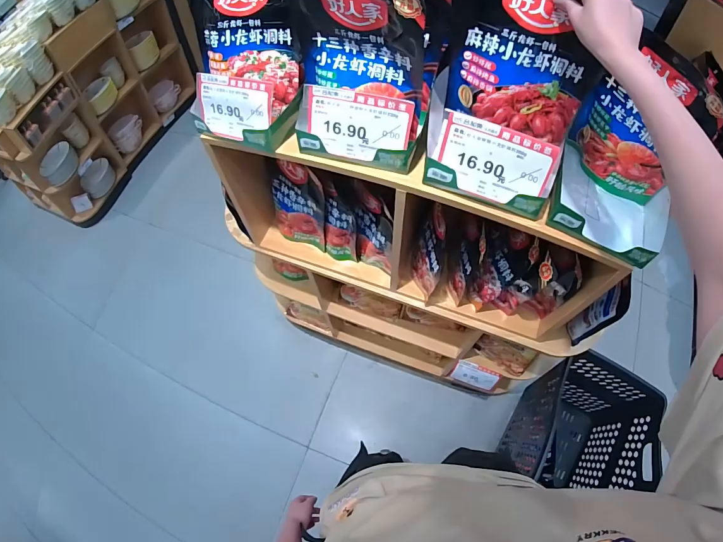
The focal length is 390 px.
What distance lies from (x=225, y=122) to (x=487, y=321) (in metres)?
0.668

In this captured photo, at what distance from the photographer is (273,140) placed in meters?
0.550

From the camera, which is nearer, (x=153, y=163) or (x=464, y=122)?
(x=464, y=122)

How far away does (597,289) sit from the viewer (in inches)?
21.95

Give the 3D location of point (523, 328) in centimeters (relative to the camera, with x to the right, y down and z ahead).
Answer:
(36.0, 12.5, 80.8)

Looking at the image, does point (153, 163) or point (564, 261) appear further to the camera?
point (153, 163)

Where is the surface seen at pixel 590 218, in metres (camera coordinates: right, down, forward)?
(0.325, -0.084, 0.487)

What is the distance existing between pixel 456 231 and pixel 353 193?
21.8 cm

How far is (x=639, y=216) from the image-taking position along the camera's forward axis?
487mm

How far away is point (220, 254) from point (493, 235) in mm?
1154

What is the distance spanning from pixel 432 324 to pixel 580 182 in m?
0.680

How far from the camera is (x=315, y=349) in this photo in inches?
58.68

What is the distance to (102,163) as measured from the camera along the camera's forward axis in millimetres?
1908

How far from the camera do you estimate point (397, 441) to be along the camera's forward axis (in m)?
1.368

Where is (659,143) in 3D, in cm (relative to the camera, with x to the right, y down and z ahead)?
(23.9, -11.4, 23.7)

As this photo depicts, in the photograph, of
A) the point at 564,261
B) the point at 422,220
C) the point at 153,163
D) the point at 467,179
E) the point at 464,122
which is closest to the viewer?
the point at 464,122

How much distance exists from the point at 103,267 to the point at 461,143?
2034 millimetres

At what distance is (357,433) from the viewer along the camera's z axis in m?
1.392

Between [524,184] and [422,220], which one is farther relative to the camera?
[422,220]

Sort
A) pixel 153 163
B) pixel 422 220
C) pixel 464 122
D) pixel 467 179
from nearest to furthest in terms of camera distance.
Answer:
pixel 464 122
pixel 467 179
pixel 422 220
pixel 153 163

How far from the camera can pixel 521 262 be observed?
0.673 metres

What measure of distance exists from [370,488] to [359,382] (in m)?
1.028

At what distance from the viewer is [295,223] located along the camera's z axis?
0.860 meters
